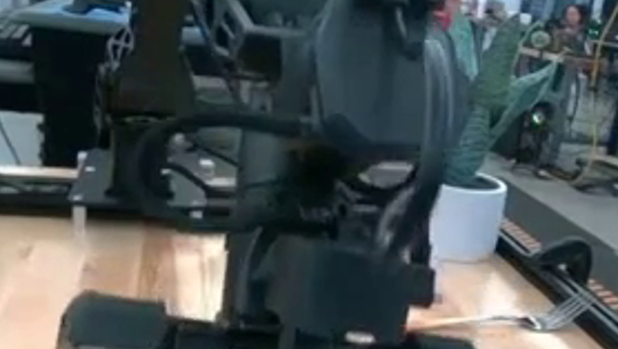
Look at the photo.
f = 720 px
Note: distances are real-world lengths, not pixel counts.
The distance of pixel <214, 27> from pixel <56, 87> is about 89.8 centimetres.
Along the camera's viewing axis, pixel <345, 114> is 25.5 centimetres out.
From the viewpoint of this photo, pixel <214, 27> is 34.6 centimetres away.
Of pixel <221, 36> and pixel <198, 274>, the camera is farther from pixel <198, 274>.
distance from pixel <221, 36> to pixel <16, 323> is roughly 28.1 centimetres
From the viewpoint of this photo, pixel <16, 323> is 50.6 centimetres away.
